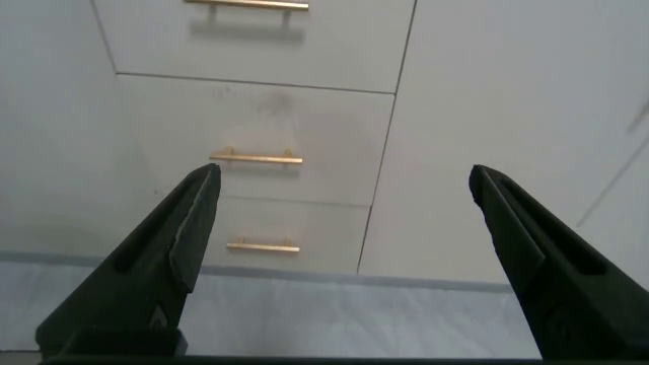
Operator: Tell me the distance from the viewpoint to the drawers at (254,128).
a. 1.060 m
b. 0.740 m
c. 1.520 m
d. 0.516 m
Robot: d
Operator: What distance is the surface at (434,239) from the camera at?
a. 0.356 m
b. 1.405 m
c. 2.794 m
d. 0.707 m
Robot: d
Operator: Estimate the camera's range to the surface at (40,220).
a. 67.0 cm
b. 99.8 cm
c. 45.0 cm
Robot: a
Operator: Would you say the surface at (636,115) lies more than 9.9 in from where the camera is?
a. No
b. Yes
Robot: b
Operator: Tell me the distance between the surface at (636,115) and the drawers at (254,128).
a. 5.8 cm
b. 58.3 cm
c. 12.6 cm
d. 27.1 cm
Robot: b
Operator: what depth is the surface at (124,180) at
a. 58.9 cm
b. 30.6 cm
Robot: a
